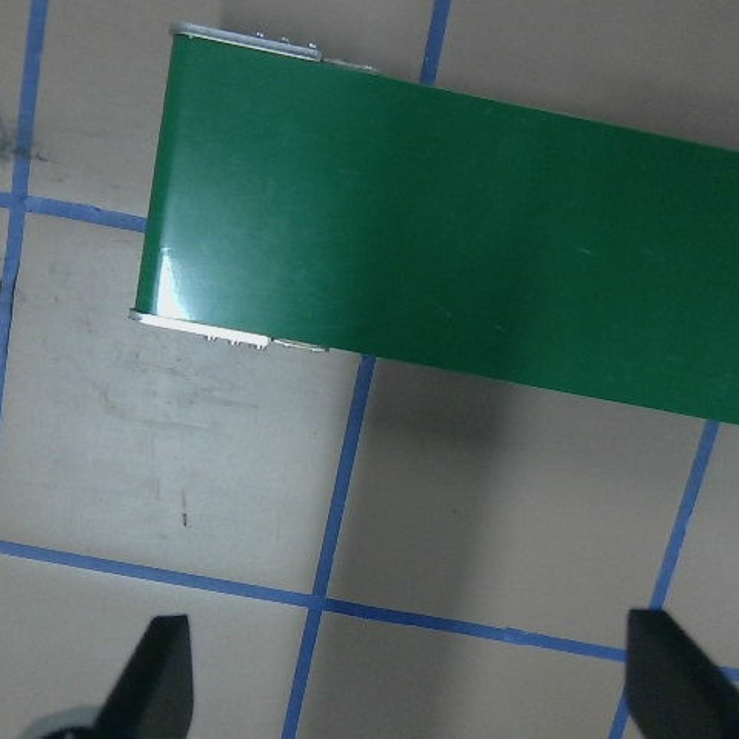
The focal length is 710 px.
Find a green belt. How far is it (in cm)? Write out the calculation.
Location: (341, 207)
Opposite edges: (482, 375), (527, 108)
Span in pixels = √((527 - 482)² + (375 - 108)²) = 271 px
True span ≈ 14.9 cm
Distance = focal length · true span / span in pixels = 710 · 14.9 / 271 = 39.0 cm
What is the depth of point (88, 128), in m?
0.454
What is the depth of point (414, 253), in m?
0.400
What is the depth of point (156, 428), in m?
0.491
